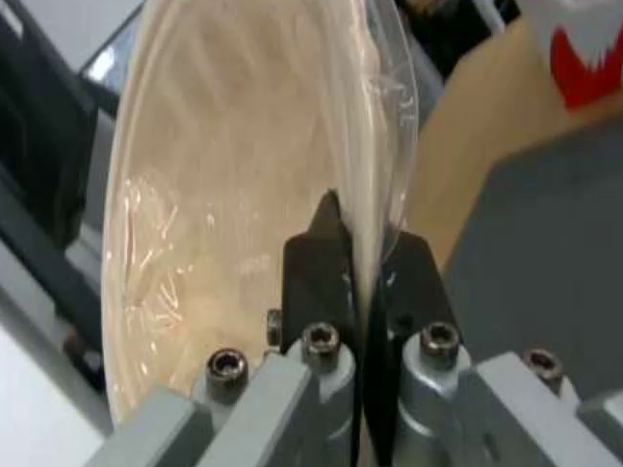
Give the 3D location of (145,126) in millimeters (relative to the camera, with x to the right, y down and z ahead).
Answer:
(-70, -34, 197)

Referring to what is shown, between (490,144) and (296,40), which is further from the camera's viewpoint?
(490,144)

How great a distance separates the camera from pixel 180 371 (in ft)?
0.621

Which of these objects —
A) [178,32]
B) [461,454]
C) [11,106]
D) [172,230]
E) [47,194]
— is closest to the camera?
[461,454]

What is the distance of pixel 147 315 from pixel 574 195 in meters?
0.422

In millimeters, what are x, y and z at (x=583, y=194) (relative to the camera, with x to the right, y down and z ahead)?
(261, -28, 452)

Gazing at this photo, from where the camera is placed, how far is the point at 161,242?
0.200 metres

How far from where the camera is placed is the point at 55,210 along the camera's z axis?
753 millimetres

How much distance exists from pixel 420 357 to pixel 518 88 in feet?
2.269

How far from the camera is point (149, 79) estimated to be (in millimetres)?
190

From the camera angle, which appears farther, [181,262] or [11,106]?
[11,106]

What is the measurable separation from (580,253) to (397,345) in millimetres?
378

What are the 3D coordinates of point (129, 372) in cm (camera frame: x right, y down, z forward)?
(-7.6, 4.3, 19.4)

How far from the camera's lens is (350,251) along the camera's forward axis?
121mm

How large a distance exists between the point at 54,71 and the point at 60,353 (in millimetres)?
314

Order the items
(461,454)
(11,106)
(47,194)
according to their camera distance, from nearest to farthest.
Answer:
(461,454) → (11,106) → (47,194)

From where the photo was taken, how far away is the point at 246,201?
188mm

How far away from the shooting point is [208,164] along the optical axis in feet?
0.633

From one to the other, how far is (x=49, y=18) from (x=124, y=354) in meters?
2.897

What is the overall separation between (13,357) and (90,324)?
0.537 ft

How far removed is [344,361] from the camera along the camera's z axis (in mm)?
98

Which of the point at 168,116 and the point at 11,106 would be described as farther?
the point at 11,106

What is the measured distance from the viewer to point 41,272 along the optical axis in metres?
0.719
